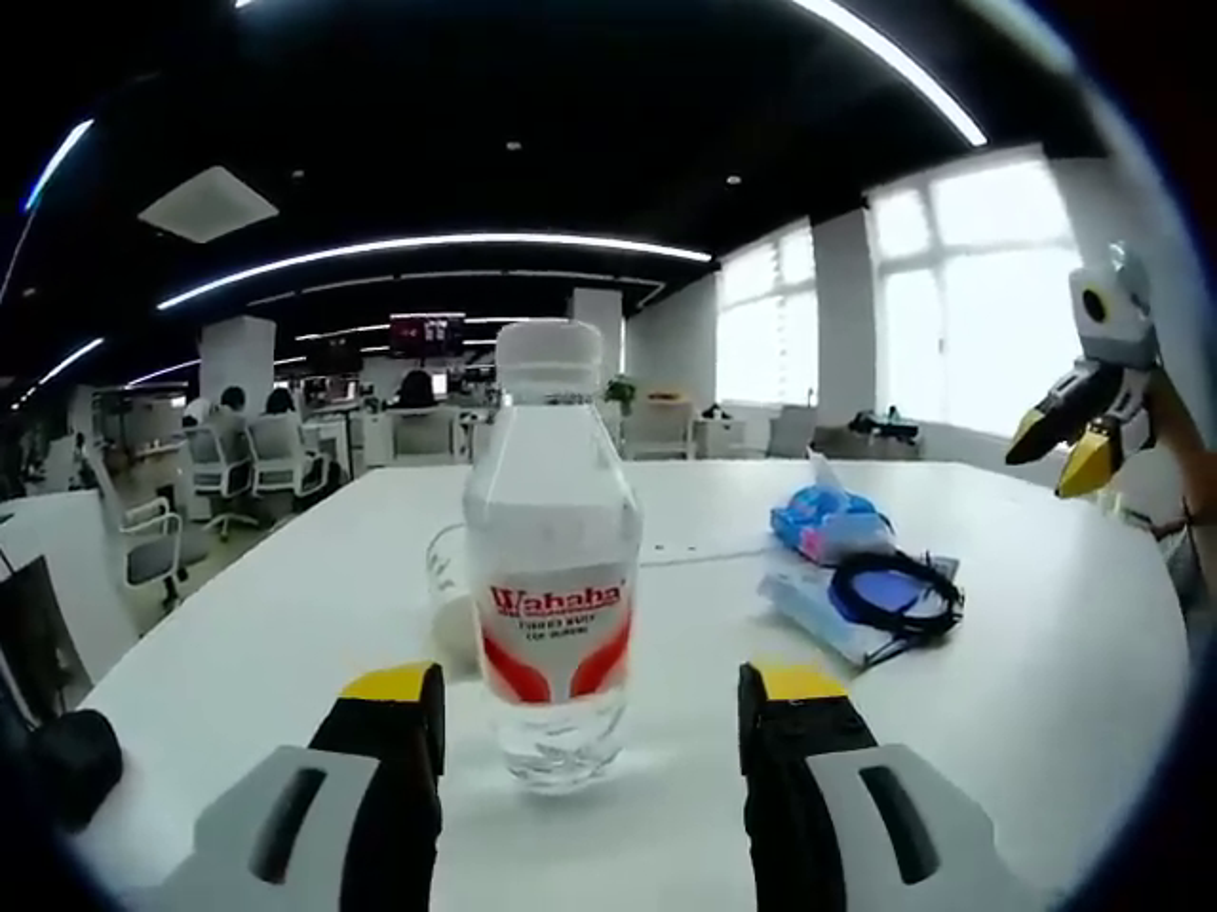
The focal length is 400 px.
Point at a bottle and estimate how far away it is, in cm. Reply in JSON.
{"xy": [552, 504], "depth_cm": 10.5}
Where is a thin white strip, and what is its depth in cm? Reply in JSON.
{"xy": [483, 236], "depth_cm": 352.9}
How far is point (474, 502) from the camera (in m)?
0.108
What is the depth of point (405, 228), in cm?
338.7
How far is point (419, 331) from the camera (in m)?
3.472
